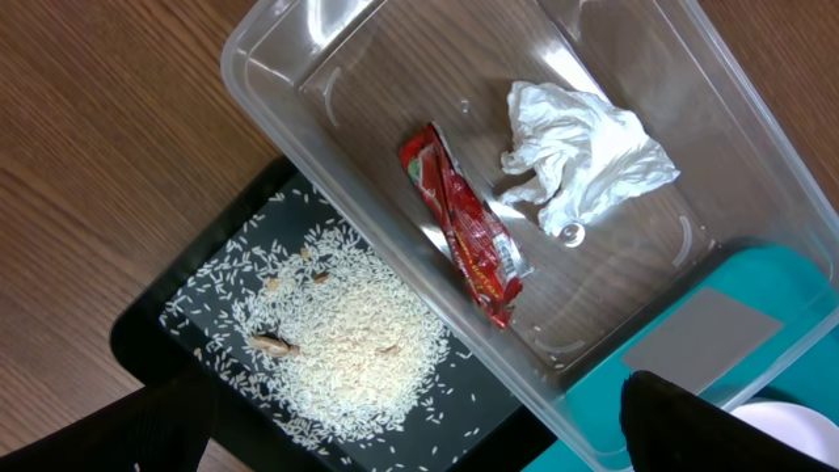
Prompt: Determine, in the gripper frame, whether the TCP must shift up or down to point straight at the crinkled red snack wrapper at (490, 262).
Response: down

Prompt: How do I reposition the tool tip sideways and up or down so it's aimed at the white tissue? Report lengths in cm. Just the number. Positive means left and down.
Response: [-10, -1]

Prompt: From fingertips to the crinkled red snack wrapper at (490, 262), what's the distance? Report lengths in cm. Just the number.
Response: 20

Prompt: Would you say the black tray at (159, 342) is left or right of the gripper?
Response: left

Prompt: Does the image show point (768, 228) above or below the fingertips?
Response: above

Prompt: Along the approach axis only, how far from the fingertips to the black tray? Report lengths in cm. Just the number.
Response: 17

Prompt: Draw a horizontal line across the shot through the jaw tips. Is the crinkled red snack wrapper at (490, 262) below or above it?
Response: above

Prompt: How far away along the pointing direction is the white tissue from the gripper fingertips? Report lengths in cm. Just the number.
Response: 17

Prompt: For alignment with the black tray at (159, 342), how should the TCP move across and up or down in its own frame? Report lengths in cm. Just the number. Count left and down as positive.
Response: [19, 13]

